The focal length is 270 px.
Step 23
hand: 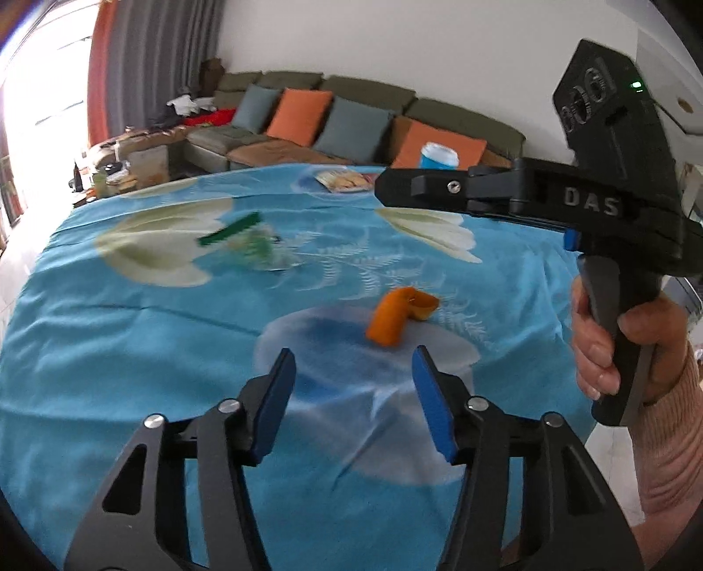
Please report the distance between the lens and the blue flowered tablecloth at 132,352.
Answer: ~11.1 centimetres
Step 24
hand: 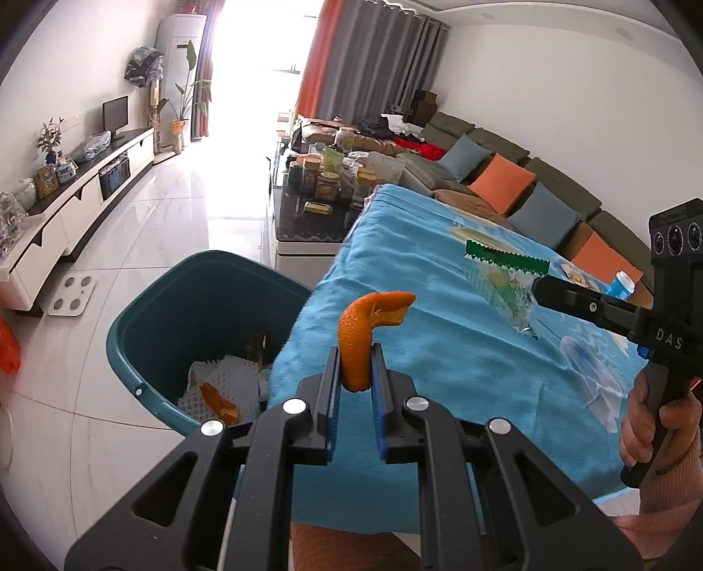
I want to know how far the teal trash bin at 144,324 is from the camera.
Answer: ~19.7 centimetres
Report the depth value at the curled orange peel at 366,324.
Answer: ~11.5 centimetres
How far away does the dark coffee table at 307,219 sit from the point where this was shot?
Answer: ~88.6 centimetres
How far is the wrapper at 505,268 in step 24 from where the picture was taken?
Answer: ~15.7 centimetres
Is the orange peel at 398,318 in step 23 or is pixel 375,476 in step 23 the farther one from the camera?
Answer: the orange peel at 398,318 in step 23
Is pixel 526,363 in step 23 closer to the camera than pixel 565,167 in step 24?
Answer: yep
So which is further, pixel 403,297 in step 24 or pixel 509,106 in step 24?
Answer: pixel 509,106 in step 24
